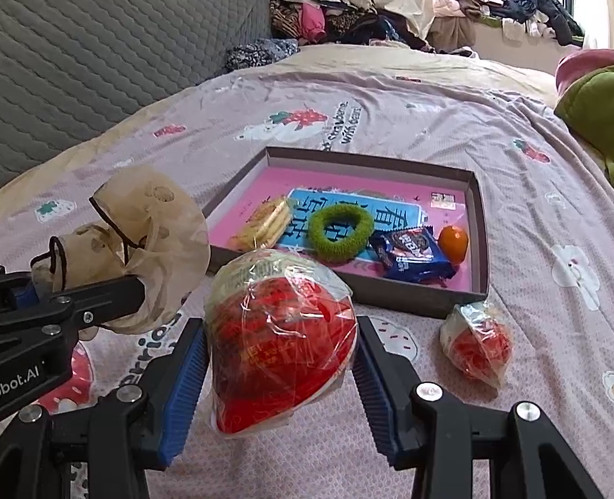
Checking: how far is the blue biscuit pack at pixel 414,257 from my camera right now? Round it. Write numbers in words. Thirty centimetres.
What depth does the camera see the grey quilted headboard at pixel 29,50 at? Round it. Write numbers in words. Fifty-one centimetres.
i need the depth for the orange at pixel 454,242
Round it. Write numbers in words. Thirty centimetres.
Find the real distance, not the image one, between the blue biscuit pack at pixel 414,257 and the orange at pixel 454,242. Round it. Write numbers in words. Four centimetres.
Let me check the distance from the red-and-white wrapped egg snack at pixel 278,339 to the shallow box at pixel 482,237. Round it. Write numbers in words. Thirty centimetres.
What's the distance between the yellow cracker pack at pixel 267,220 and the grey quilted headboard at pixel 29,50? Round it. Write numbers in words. Seventy-five centimetres.
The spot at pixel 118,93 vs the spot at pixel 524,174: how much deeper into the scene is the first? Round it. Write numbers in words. Thirty-five centimetres.
